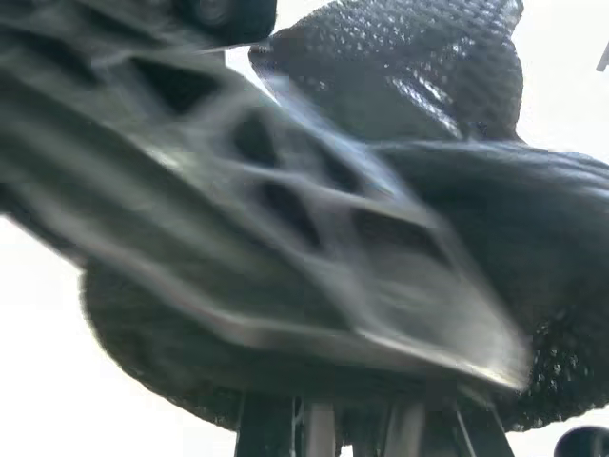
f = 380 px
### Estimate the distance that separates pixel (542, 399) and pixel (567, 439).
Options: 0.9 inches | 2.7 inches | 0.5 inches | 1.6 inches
2.7 inches

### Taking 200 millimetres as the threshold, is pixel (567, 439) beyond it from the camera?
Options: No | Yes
No

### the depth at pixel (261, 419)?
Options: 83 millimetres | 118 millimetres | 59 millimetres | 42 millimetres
59 millimetres

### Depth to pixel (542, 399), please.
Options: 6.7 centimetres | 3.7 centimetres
6.7 centimetres

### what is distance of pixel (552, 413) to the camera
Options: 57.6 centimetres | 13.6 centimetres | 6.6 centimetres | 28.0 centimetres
6.6 centimetres

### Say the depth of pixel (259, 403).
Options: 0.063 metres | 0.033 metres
0.063 metres

